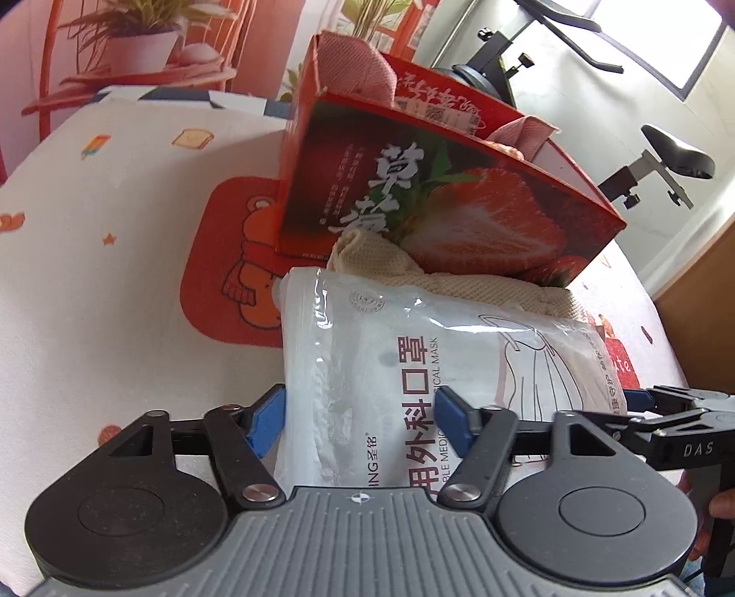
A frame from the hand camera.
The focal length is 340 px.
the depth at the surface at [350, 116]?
It's 167 mm away.
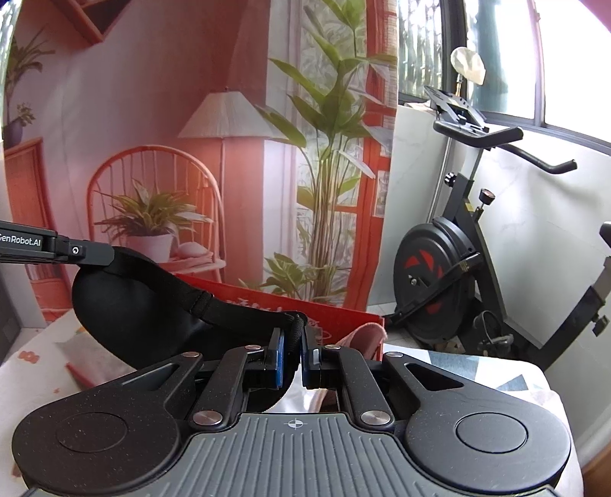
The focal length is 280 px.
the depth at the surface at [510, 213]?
It's 861 mm away.
